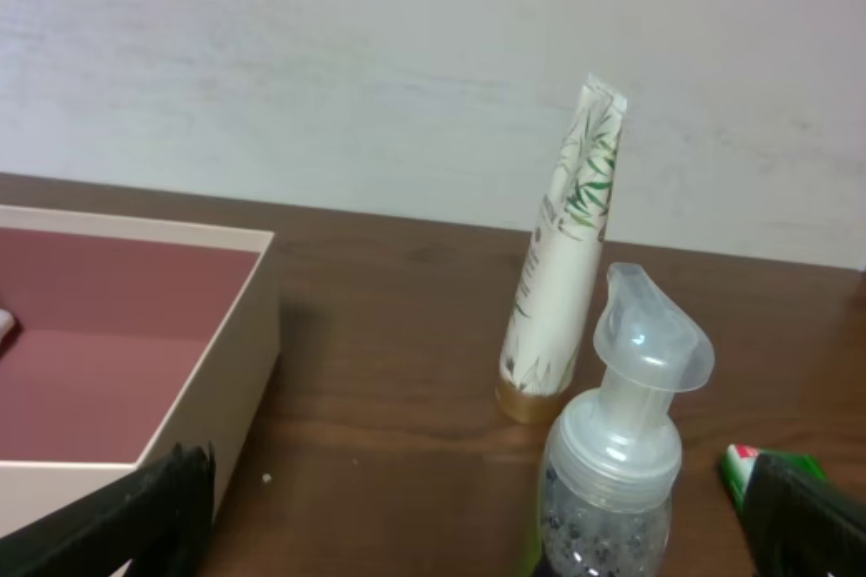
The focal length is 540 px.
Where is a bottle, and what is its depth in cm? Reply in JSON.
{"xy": [612, 448], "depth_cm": 16.6}
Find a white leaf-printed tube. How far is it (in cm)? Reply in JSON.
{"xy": [554, 293], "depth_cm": 30.3}
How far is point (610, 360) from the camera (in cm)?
15.7
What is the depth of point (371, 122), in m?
0.556
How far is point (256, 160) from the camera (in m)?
0.573
